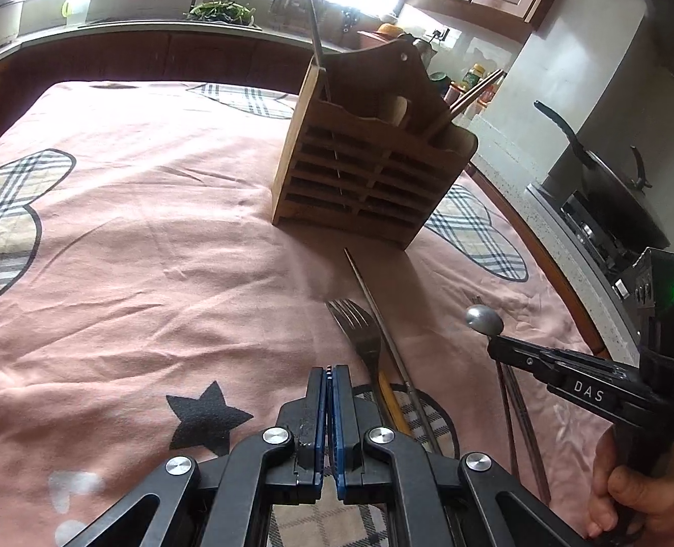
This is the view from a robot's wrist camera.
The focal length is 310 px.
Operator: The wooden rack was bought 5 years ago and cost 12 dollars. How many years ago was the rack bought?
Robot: 5 years ago
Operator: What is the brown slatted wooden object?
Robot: It is a utensil holder.
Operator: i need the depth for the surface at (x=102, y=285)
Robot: 16.7 cm
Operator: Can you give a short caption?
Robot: A gripper reaches toward cutlery on a pink tablecloth in a kitchen.
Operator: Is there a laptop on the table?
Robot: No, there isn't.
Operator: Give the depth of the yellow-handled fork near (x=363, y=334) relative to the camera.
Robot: 22.6 cm
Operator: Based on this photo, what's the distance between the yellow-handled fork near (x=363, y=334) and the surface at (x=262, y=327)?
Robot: 7.4 cm
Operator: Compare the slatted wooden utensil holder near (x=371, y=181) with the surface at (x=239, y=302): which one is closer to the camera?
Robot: the surface at (x=239, y=302)
